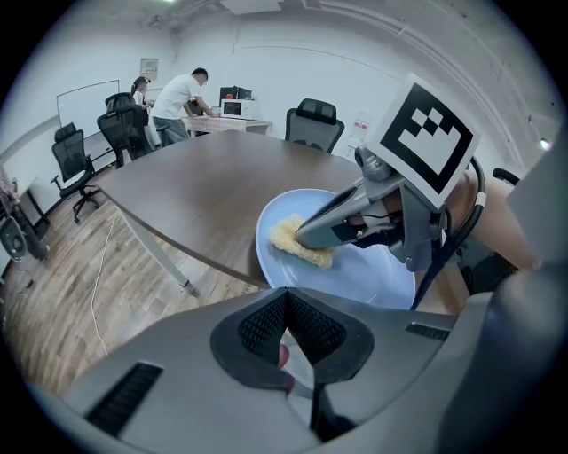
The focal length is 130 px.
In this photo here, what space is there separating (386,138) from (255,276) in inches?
6.98

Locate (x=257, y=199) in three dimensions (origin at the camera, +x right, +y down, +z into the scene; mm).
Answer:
(-52, -46, 259)

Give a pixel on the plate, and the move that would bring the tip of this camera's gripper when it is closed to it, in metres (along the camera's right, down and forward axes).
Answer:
(373,276), offset (0.133, 0.031, 0.072)

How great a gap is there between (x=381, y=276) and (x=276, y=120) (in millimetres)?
2983

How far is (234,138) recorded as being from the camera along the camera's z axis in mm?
593

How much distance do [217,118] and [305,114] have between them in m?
1.310

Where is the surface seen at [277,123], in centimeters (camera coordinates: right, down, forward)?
(-13.8, -197.5, 229.2)

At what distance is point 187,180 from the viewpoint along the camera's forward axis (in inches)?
10.33

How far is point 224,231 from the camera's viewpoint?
0.188 metres

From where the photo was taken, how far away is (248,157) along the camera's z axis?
1.384ft

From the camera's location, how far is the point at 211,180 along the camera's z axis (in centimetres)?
28.0

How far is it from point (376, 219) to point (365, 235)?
0.019 metres

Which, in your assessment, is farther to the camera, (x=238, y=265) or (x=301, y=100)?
(x=301, y=100)

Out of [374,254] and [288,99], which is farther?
[288,99]

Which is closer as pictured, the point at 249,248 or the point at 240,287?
the point at 249,248

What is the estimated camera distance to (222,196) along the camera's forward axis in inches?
9.68

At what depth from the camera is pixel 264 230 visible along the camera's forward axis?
0.175 meters

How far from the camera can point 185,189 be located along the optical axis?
0.239m

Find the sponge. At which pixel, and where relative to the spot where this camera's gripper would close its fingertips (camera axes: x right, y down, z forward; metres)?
(286, 234), offset (-0.006, -0.039, 0.064)
